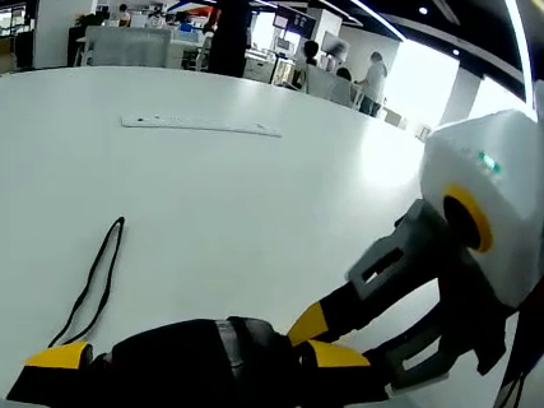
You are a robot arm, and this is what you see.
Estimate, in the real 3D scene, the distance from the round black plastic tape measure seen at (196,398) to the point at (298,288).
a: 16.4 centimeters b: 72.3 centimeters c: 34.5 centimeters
a
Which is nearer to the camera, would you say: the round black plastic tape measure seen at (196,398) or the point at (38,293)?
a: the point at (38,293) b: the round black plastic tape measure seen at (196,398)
b
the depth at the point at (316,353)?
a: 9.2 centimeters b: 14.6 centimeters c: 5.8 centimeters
a
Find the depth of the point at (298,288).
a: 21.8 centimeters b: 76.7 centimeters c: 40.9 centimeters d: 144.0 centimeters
a
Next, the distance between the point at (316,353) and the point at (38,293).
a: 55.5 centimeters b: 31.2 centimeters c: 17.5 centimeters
c
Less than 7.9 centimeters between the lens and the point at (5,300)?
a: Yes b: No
b
